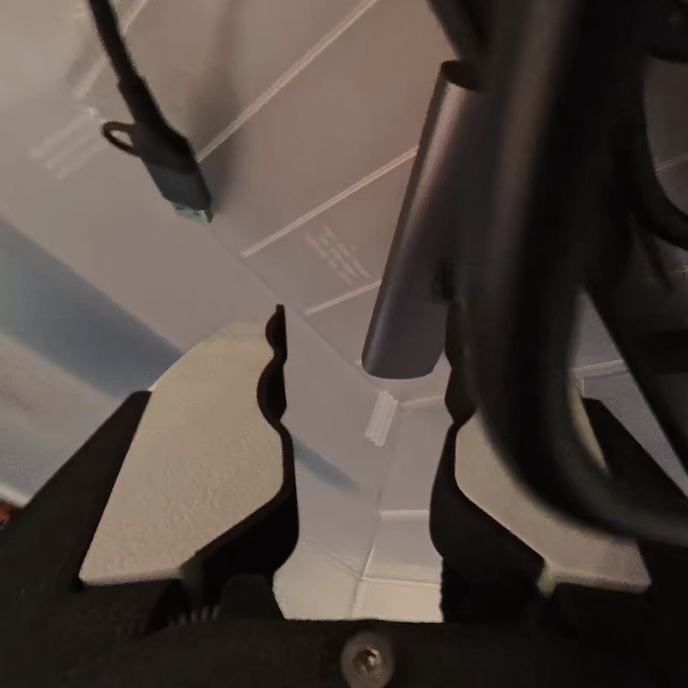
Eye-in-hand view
Prompt: Say the depth of the loose black USB plug located at (179, 178). Report lengths in cm. Tell me briefly.
Response: 13.9 cm from the camera.

Prompt: Q: distance between the loose black USB plug located at (179, 178) and the grey hub located at (410, 261), in cm? Tell me briefly.
Response: The distance is about 7.3 cm.

Prompt: What distance is the grey hub located at (410, 261) from the camera at, in cm? Tell me briefly.
Response: The grey hub located at (410, 261) sits about 12.2 cm away.

